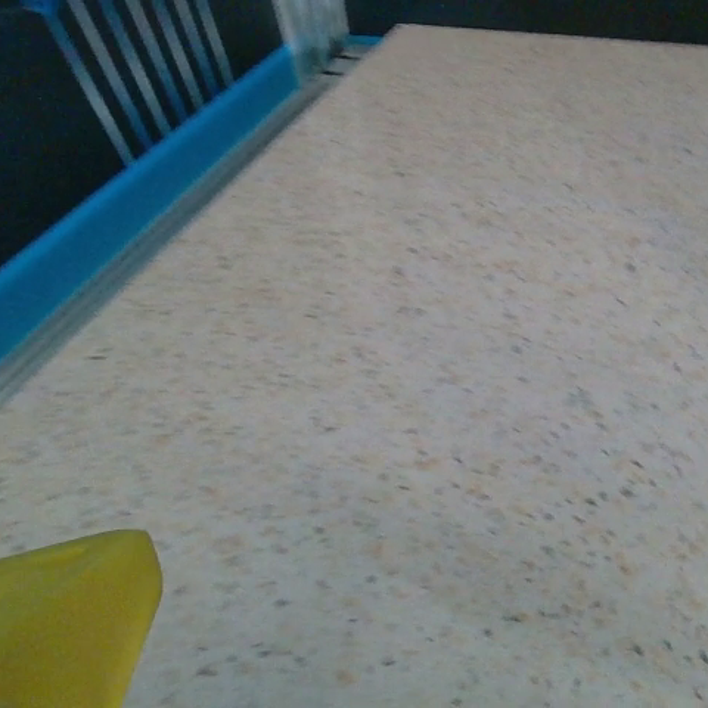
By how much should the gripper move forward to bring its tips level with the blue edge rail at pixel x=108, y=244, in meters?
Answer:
about 0.281 meters
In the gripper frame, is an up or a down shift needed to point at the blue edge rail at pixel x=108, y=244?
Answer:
down
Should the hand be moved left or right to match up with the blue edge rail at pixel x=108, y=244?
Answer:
left
